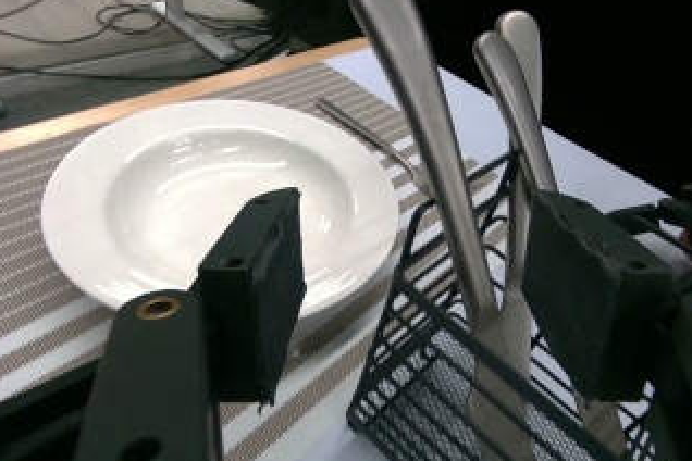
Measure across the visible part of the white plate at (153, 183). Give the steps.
Actual size ≈ 20.6 cm
Edge pixels: (44, 198), (396, 214)
Apparent size = √((396 − 44)² + (214 − 198)²) = 352 px
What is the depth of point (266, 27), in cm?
205.7
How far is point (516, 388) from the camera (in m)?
0.134
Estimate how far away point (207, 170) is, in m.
0.342
